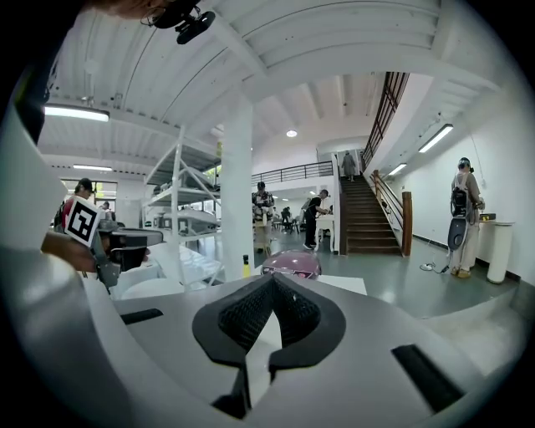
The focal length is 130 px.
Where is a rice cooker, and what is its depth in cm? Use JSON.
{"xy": [291, 263], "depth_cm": 52.3}
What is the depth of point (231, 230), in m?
1.156
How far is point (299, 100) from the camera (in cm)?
466.9
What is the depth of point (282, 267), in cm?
50.4
